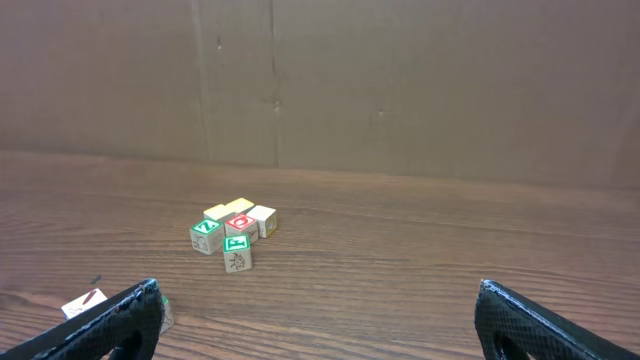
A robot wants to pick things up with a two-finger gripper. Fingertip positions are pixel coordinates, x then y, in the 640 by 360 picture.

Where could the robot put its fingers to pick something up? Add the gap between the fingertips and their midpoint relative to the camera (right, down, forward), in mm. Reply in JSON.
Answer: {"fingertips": [[216, 262], [260, 256]], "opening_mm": 50, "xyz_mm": [-93, 96, 385]}

